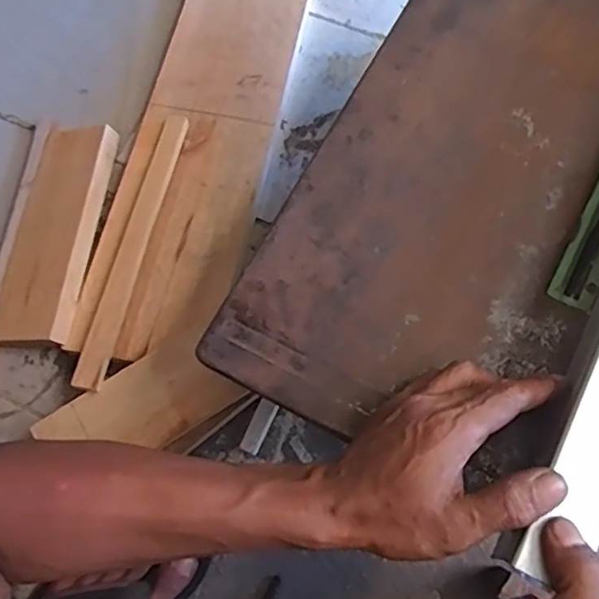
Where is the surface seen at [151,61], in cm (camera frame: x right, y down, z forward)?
(-19.1, -30.7, 79.9)

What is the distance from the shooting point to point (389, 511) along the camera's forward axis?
1.093 ft

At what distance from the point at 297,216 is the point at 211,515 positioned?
226mm

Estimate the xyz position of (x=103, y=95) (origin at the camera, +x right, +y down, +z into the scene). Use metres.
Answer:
(-0.253, -0.264, 0.804)

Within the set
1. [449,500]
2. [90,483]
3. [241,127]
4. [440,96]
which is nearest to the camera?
[449,500]

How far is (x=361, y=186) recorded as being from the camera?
475 millimetres

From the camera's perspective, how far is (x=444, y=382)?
38.3cm

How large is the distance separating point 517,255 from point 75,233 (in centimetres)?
47.4

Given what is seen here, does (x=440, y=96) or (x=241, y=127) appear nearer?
(x=440, y=96)

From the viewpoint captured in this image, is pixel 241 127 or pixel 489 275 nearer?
pixel 489 275

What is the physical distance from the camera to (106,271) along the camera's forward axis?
26.34 inches

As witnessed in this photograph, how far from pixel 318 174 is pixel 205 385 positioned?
248mm

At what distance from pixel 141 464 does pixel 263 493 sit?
7.3 centimetres

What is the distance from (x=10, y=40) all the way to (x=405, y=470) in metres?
0.820

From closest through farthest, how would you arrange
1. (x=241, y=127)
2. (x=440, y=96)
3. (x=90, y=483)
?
(x=90, y=483) < (x=440, y=96) < (x=241, y=127)

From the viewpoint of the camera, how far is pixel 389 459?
13.56 inches

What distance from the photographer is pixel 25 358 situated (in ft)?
2.251

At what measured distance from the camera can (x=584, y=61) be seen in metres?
0.493

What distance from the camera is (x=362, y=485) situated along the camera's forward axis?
0.345 m

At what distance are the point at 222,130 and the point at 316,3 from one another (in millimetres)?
234

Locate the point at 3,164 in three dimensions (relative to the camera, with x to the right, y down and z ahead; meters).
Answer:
(-0.364, -0.167, 0.774)

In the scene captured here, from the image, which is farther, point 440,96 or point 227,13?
point 227,13

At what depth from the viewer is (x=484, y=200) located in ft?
1.511
